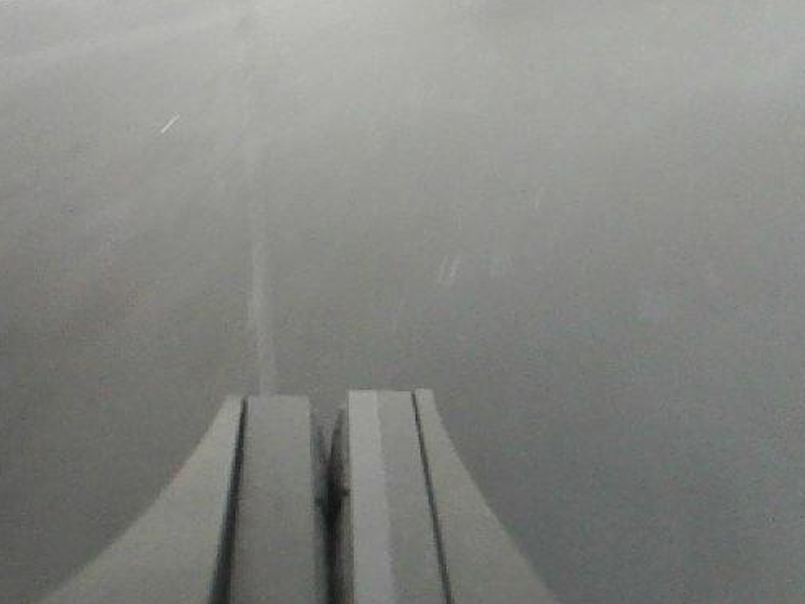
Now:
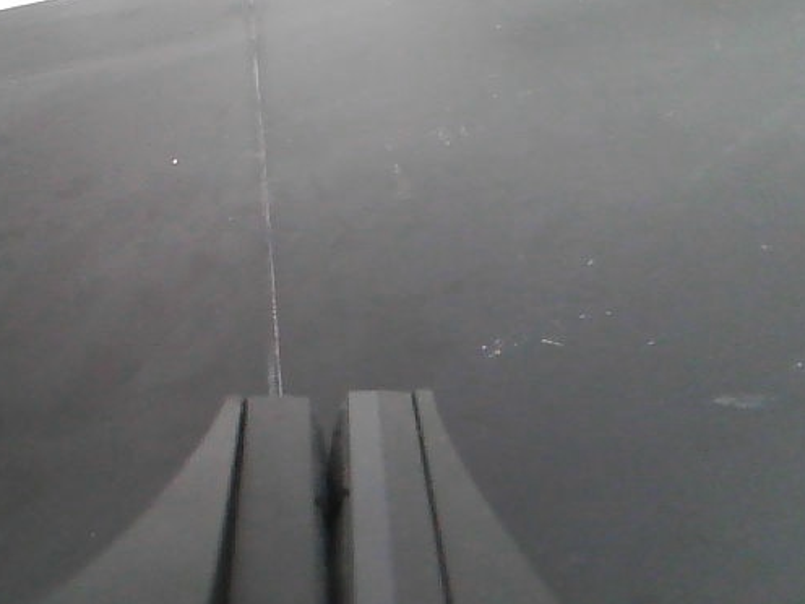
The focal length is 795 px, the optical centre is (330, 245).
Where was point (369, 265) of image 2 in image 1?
[341, 205]
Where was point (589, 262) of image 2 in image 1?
[535, 197]
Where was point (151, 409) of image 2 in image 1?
[147, 324]
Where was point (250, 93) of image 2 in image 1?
[238, 64]
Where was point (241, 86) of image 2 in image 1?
[229, 59]
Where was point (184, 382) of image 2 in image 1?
[176, 302]
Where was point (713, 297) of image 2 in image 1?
[639, 222]
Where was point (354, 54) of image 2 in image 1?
[334, 29]
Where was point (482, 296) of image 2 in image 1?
[440, 227]
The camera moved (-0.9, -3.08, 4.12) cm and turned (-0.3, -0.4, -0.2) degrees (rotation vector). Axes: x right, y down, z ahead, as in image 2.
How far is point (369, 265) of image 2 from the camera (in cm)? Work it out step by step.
Same point in image 1: (341, 205)
Lens distortion: small
With the camera's turn undone = (341, 205) rotated by (0.3, 0.4, 0.2) degrees = (347, 201)
Disparity in y = 201 − 265 = -64 px
Pixels from centre = 201 − 245 = -44 px
Depth = (focal length × move down − pixels from centre × move ahead) / disparity = (795 × (-3.08) − (-44) × 4.12) / (-64) = (-2448.6 − (-181.28)) / (-64) = -2267.32 / (-64) = 35.4 cm
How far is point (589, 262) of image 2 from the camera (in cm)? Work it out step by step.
Same point in image 1: (535, 197)
Lens distortion: small
With the camera's turn undone = (535, 197) rotated by (0.3, 0.4, 0.2) degrees = (541, 193)
Disparity in y = 193 − 262 = -69 px
Pixels from centre = 193 − 245 = -52 px
Depth = (focal length × move down − pixels from centre × move ahead) / disparity = (795 × (-3.08) − (-52) × 4.12) / (-69) = (-2448.6 − (-214.24)) / (-69) = -2234.36 / (-69) = 32.4 cm
